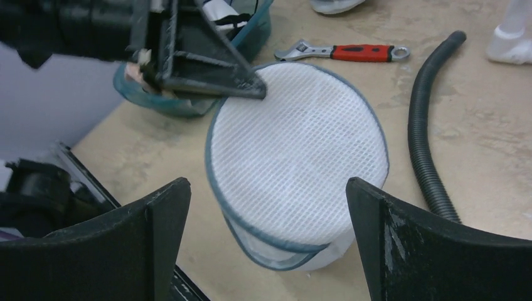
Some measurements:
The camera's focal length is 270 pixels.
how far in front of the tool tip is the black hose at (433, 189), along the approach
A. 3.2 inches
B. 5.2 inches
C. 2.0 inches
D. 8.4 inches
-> A
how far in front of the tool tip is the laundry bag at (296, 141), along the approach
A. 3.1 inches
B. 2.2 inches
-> A
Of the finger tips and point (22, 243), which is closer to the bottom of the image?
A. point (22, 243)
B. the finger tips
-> A
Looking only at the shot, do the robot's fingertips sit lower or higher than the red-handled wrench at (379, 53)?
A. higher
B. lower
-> B
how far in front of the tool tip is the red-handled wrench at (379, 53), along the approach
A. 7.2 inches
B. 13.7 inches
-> B
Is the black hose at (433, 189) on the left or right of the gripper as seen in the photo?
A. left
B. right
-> B
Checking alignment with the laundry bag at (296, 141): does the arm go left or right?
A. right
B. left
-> A
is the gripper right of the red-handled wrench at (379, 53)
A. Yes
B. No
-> B
